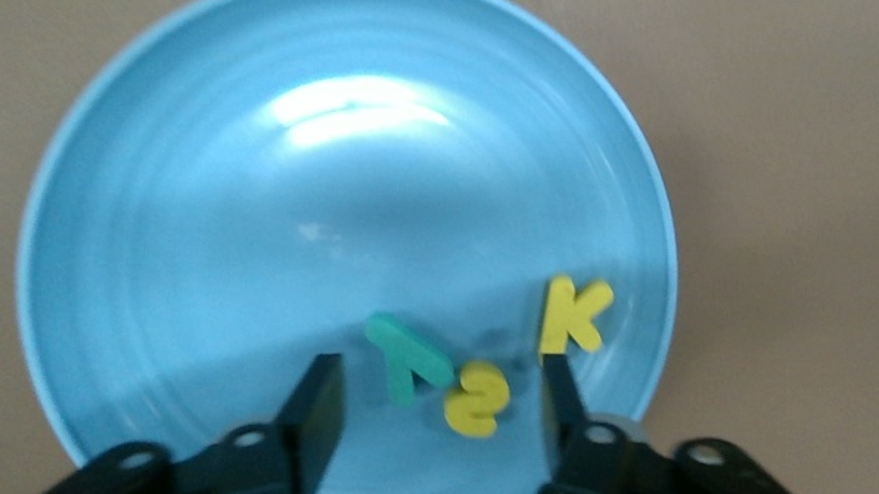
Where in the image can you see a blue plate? 221,233
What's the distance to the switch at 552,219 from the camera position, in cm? No switch visible
